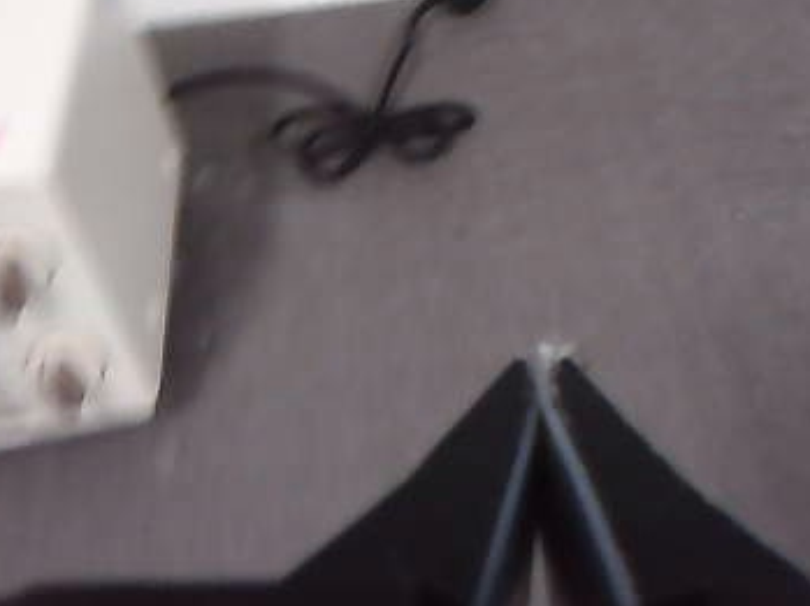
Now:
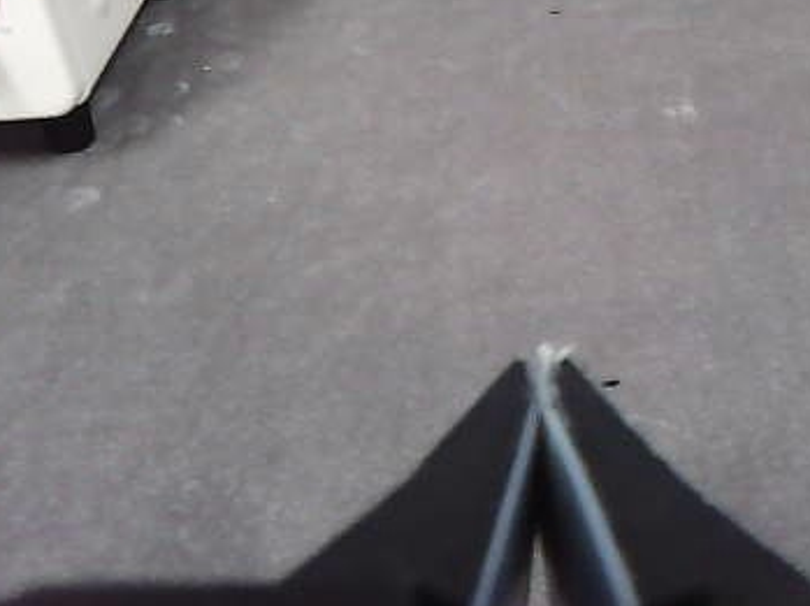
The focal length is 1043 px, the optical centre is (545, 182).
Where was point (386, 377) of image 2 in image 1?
hidden
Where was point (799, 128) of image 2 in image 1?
[632, 353]
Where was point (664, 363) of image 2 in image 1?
hidden
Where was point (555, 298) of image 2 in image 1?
hidden
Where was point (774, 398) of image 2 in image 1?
hidden
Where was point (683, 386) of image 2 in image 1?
hidden
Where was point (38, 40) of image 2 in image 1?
[133, 376]
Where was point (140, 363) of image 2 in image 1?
out of view
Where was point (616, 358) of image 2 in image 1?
hidden
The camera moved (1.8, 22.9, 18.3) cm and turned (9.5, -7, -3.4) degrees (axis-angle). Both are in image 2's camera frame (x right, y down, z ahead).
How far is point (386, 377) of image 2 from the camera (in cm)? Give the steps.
Match in image 1: hidden, so can't triangulate
Estimated depth ≈ 30.1 cm
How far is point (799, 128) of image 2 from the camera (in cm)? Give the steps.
Match in image 1: (632, 353)
Lens distortion: small
Without the rotation = (632, 353) rotated by (-9.5, 7, 3.4) degrees = (753, 551)
Parallax in y = 551 - 128 = 423 px
Pixels from centre = 551 - 182 = 369 px
Depth = (focal length × move down - pixels from centre × move ahead) / parallax = (1043 × 22.9 - 369 × 18.3) / 423 = (23884.7 - 6752.7) / 423 = 17132 / 423 = 40.5 cm
